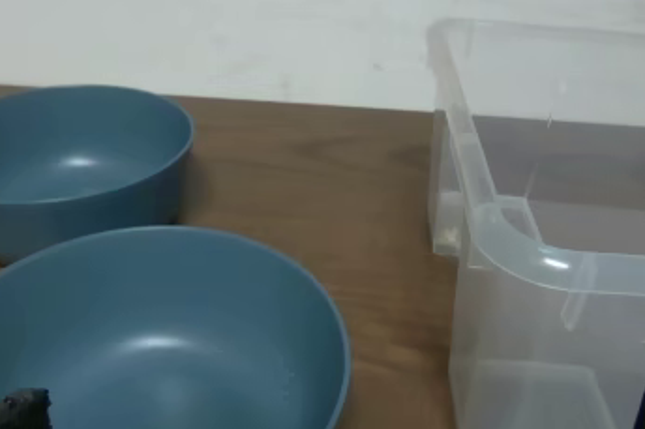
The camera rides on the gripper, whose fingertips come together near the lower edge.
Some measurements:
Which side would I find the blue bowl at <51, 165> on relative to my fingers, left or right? left
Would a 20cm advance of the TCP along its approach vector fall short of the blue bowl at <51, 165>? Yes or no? yes
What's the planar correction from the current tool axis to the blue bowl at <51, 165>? left 21.4cm and down 10.6cm
